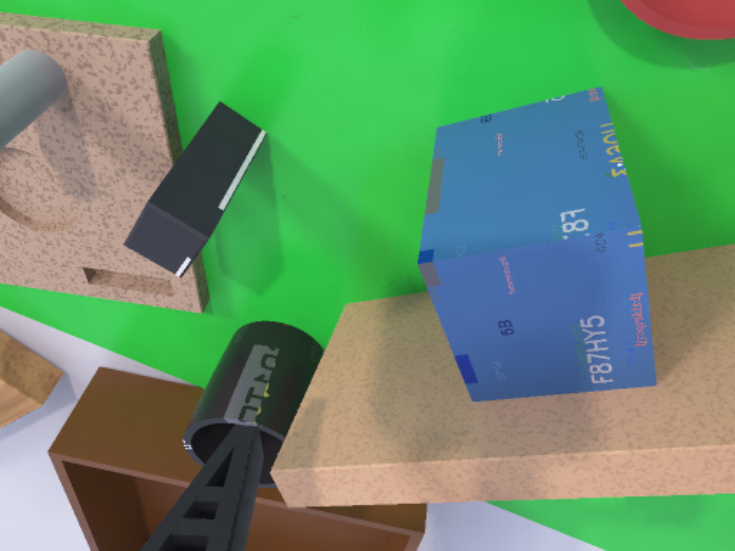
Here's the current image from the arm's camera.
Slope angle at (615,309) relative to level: 0 deg
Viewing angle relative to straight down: 43 deg
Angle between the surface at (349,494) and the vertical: 78 deg
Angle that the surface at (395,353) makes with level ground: 78 deg
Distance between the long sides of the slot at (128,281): 0.009 metres
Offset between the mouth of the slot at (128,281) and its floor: 0.006 metres
